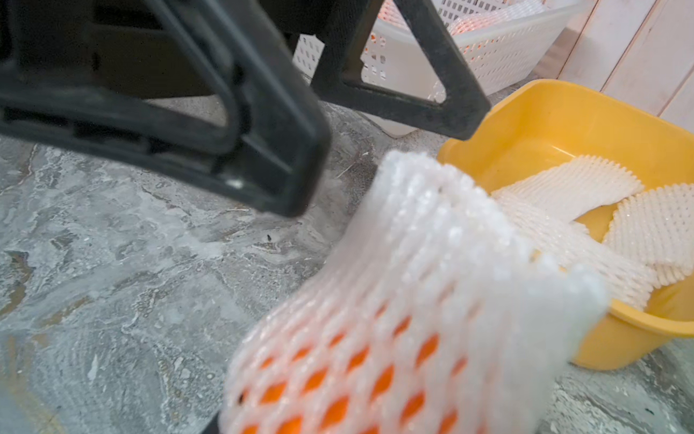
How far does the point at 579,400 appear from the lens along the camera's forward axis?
19.4 centimetres

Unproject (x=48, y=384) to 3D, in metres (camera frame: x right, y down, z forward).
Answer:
(-0.139, 0.073, 0.181)

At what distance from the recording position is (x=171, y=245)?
0.24m

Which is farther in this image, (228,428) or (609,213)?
(609,213)

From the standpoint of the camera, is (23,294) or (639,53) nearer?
(23,294)

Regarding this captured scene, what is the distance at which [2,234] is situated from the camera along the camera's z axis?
0.24m

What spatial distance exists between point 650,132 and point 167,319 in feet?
1.33

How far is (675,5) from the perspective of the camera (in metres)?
0.40

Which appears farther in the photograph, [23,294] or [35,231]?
[35,231]

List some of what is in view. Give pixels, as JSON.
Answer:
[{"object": "white foam net", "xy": [378, 388]}]

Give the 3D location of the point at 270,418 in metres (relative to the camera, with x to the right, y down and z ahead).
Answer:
(-0.013, 0.032, 0.064)

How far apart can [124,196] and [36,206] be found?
5.1cm

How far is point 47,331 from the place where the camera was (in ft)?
0.65

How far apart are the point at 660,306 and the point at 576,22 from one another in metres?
0.45

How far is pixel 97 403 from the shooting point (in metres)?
0.18

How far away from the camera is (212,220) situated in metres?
0.26

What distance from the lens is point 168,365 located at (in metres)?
0.19

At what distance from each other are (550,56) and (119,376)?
2.081 ft
